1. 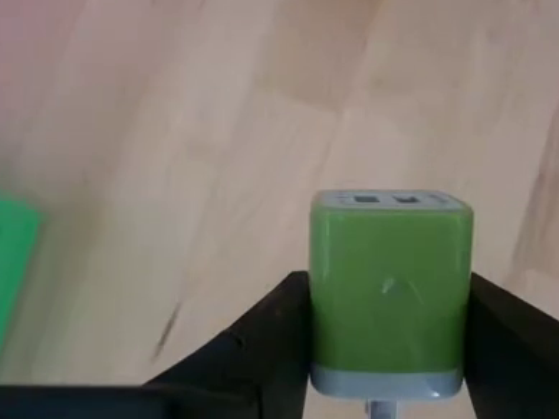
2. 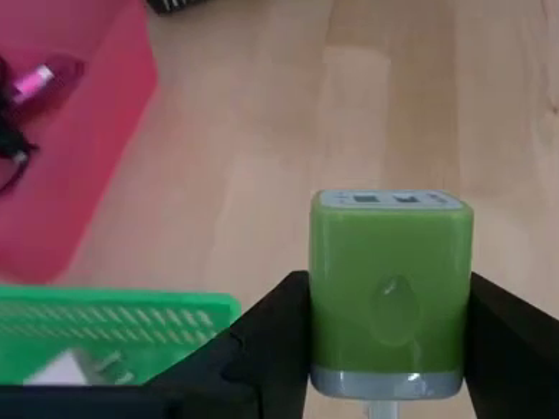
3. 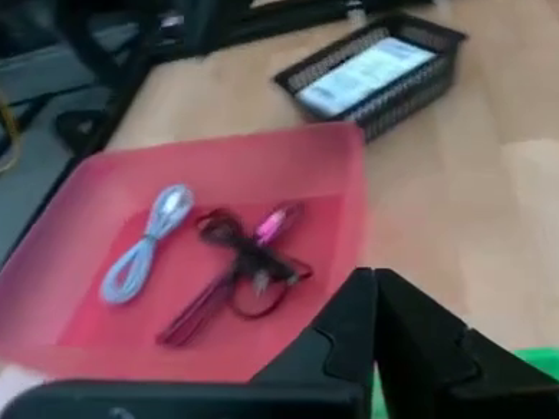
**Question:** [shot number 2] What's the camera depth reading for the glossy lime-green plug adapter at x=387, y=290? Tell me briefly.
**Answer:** About 8.5 centimeters.

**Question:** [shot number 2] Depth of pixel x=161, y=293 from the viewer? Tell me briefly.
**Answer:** Maybe 20.0 centimeters.

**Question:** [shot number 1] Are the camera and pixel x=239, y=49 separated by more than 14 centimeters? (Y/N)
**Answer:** Y

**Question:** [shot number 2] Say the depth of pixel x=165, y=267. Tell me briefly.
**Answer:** Looks like 26.9 centimeters.

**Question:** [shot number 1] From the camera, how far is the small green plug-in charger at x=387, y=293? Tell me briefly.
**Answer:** 8.5 centimeters, roughly.

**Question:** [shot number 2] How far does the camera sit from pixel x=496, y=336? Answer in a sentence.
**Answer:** It's about 7.4 centimeters away.

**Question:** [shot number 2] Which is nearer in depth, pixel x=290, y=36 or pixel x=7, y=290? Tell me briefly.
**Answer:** Should be pixel x=7, y=290.

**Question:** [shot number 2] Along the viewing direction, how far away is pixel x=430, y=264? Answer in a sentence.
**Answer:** It's 8.4 centimeters away.

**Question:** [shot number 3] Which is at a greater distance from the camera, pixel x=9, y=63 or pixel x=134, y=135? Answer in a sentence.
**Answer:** Pixel x=9, y=63 is further away.

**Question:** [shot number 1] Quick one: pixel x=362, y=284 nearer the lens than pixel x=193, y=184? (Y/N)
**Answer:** Y

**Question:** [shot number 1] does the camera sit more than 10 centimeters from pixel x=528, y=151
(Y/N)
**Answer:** Y

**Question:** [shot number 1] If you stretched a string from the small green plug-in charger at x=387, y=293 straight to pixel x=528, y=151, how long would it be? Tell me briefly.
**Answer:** About 16.2 centimeters apart.

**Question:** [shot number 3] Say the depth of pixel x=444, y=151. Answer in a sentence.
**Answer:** The depth is 38.2 centimeters.

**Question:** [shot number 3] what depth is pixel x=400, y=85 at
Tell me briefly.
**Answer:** Close to 39.5 centimeters.

